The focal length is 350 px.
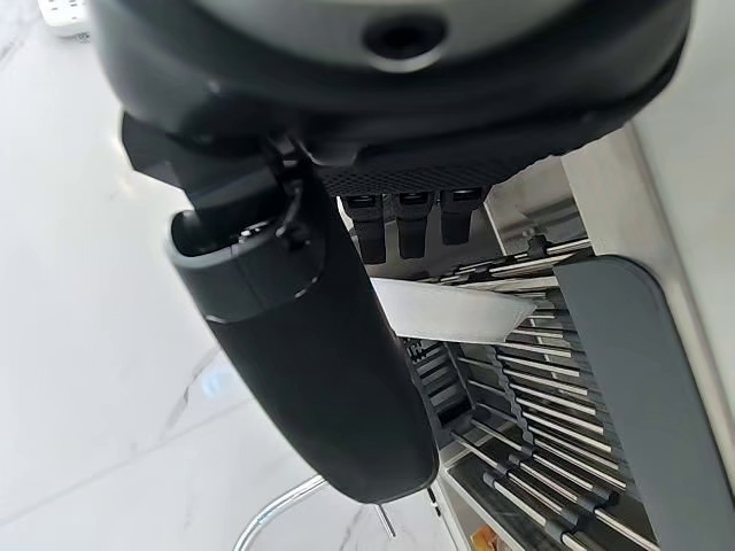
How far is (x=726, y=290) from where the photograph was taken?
0.324 feet

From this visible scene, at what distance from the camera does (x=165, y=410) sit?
0.466 m

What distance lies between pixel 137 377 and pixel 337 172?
0.512m

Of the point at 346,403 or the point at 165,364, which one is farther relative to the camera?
the point at 165,364

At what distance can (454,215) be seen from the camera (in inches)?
5.69

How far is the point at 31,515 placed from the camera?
0.417 meters

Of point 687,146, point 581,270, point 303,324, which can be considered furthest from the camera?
point 581,270

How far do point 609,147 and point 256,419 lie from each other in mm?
509

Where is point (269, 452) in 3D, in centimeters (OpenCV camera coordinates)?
(-14.1, 24.0, 49.8)

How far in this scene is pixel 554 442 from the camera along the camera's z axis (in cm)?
31.0

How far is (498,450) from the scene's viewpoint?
1.204ft

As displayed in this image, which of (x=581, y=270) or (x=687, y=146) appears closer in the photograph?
(x=687, y=146)

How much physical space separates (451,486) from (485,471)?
5.1 centimetres

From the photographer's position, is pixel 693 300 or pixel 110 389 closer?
pixel 693 300

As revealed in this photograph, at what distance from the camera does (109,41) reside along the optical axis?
4.1 centimetres

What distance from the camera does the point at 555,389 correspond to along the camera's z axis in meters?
0.283

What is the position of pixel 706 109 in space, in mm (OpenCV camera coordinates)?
(89, -47, 89)

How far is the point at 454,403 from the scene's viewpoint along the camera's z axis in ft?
1.341

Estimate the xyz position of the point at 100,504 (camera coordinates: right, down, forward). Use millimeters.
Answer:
(-343, 281, 440)

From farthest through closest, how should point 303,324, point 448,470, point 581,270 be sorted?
point 448,470 > point 581,270 > point 303,324

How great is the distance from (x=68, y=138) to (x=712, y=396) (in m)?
0.650

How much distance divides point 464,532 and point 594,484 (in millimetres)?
268

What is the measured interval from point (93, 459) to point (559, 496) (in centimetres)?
53.4
